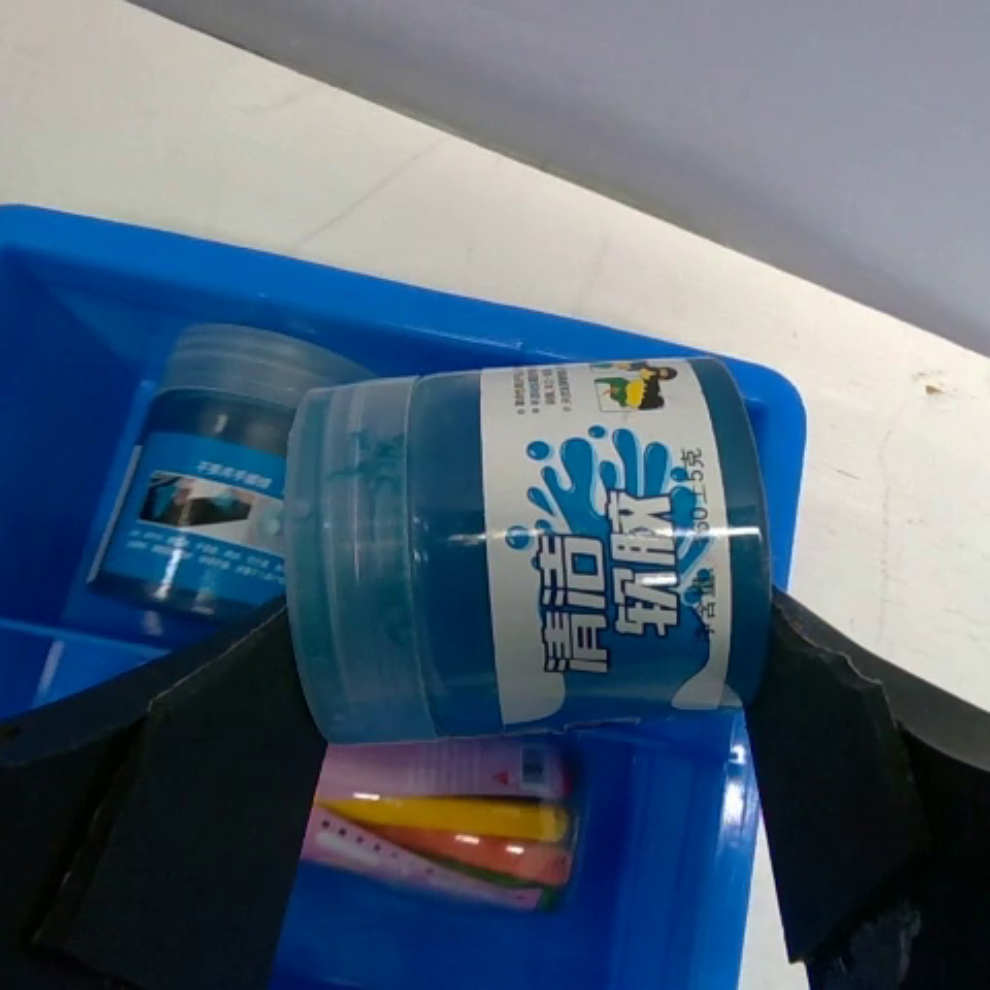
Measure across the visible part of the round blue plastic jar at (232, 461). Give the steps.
True size ≈ 6.9 cm
Opposite edges: (177, 609), (281, 335)
Size in the image = sqrt((281 - 177)^2 + (609 - 335)^2) = 293 px
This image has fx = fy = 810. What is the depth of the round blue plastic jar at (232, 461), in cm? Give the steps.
Distance = focal length * true size / size in the image = 810 * 6.9 / 293 = 19.1 cm
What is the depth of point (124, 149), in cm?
27.3
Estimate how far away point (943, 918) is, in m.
0.067
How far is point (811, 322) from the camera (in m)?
0.292
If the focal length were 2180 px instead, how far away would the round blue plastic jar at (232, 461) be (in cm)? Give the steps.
Distance = focal length * true size / size in the image = 2180 * 6.9 / 293 = 51.3 cm
